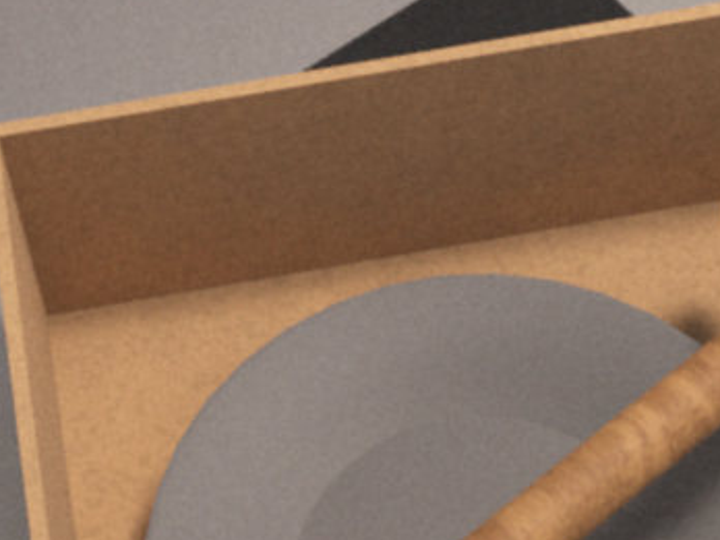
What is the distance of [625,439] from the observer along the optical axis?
0.87 m

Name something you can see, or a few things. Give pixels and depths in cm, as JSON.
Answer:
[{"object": "hammer", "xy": [619, 464], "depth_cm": 86.3}, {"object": "plate", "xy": [400, 478], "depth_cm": 97.1}]

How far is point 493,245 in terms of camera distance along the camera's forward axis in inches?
40.55

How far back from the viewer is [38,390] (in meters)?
0.91

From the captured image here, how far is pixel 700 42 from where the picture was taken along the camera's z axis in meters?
0.95

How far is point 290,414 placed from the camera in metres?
0.98
